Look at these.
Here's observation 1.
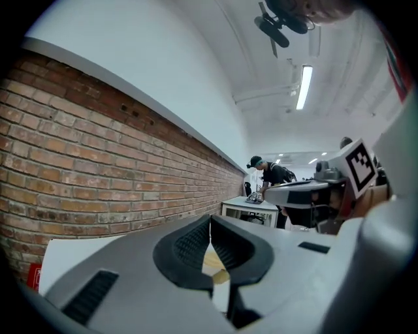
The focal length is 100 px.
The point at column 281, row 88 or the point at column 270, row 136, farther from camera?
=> the point at column 270, row 136
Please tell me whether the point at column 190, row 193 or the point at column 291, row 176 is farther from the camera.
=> the point at column 291, row 176
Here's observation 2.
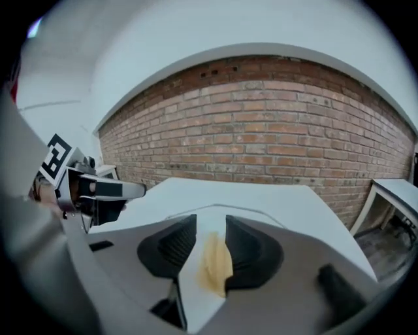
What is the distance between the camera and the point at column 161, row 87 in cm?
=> 59 cm
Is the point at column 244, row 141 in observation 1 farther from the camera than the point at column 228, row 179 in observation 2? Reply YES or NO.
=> YES
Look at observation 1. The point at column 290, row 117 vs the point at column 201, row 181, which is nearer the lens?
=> the point at column 201, row 181
